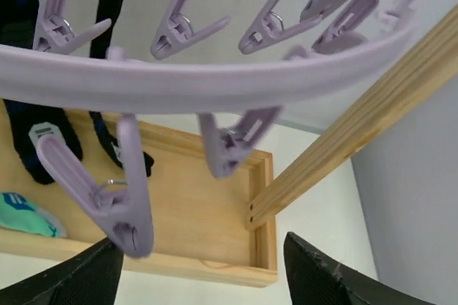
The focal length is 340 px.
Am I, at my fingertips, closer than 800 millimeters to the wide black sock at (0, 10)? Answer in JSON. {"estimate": true}
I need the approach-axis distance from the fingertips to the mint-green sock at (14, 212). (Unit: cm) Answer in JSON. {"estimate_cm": 16.0}
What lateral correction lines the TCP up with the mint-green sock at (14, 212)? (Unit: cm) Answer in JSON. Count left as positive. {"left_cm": 23.0}
